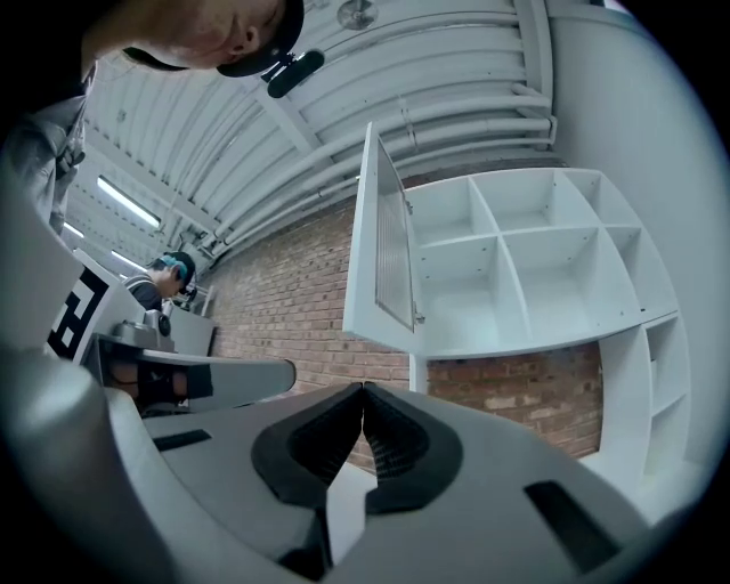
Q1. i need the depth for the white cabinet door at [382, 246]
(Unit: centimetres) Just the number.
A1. 28.1

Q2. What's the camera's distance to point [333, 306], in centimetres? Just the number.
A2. 97.7

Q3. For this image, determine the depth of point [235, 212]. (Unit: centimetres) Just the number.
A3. 143.4

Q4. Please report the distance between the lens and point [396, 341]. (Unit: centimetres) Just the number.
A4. 27.5

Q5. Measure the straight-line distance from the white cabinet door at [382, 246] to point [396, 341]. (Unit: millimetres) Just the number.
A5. 159

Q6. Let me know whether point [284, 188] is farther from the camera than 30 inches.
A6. yes

